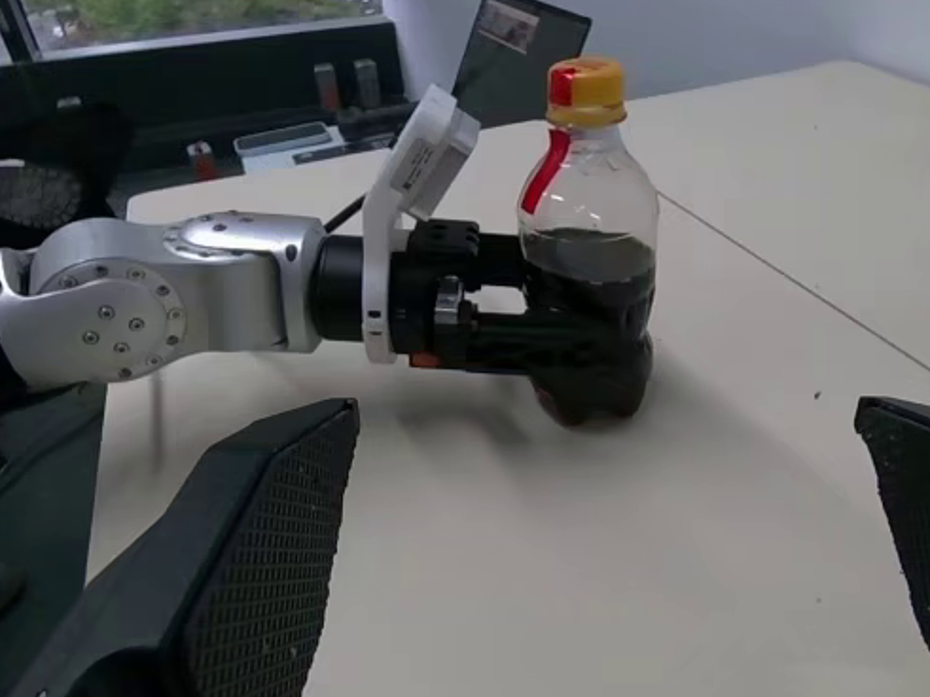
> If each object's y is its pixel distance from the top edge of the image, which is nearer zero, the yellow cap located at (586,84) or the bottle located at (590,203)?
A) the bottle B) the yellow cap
B)
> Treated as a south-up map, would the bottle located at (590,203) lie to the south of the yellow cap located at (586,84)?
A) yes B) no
B)
